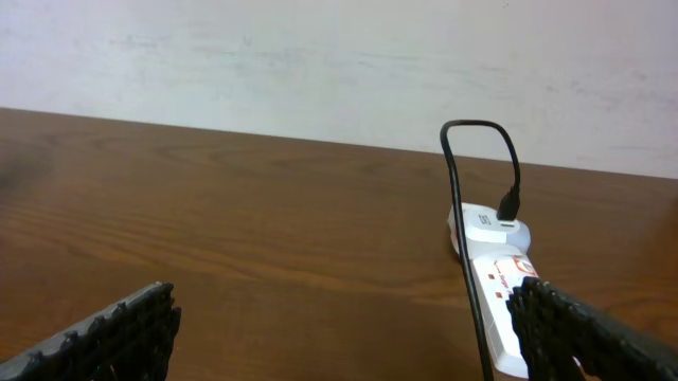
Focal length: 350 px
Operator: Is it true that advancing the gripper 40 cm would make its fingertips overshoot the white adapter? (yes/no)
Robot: yes
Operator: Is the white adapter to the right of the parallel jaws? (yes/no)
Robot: yes
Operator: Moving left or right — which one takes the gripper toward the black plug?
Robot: right
